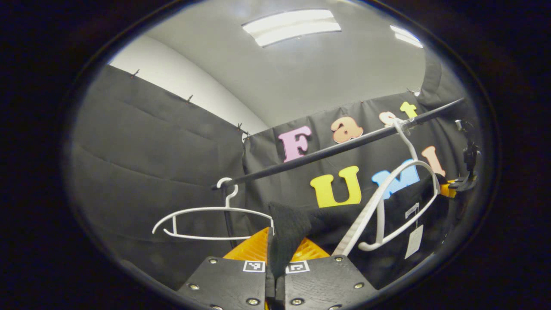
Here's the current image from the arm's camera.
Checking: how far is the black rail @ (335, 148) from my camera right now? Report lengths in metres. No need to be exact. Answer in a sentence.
Looking through the camera, the black rail @ (335, 148) is about 0.24 m away.
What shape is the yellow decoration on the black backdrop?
It is shaped like a capital letter U.
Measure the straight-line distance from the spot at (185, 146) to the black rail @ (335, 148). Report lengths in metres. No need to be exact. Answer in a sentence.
The distance separating the spot at (185, 146) and the black rail @ (335, 148) is roughly 0.88 m.
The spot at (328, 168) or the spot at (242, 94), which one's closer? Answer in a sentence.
Of the spot at (242, 94) and the spot at (328, 168), nearest the camera position is the spot at (328, 168).
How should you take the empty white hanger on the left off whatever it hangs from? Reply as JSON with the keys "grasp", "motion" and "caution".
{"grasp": "hold it gently near the neck below the hook", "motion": "lift it up until the hook clears the rail, then move it away", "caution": "avoid pulling straight down, which could bend the hook or tug the rail"}
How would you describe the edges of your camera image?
The edges are blacked out, leaving a rounded, fisheye-like view in the middle.
